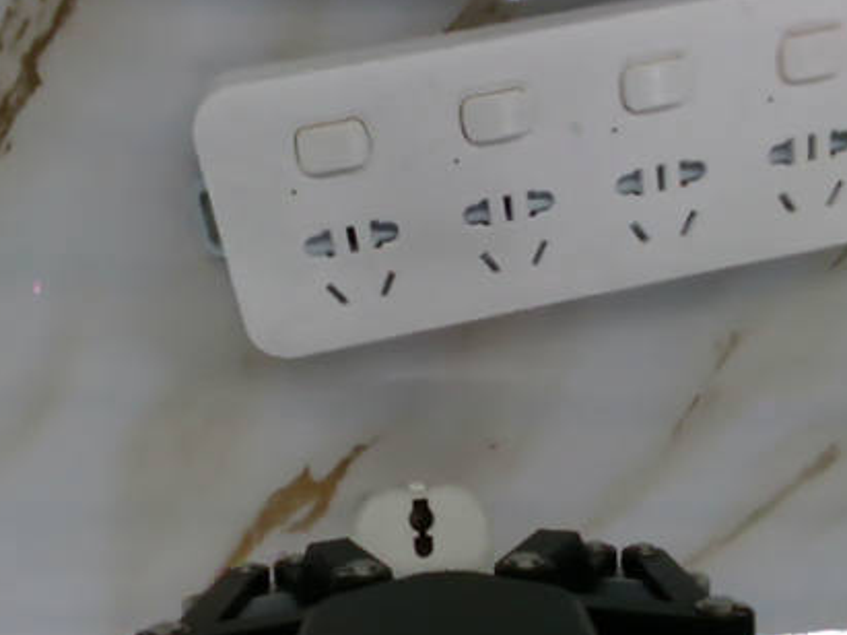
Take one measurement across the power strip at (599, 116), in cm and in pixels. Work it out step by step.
True size ≈ 7.5 cm
Opposite edges: (578, 11), (633, 286)
Apparent size = √((633 - 578)² + (286 - 11)²) = 280 px
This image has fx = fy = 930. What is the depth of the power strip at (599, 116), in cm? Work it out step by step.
Distance from the camera = focal length · true size / apparent size = 930 · 7.5 / 280 = 24.9 cm
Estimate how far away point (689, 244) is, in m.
0.257
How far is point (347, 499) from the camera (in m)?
0.305
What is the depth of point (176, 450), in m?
0.288
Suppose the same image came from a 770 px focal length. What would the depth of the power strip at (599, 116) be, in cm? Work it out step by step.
Distance from the camera = focal length · true size / apparent size = 770 · 7.5 / 280 = 20.6 cm
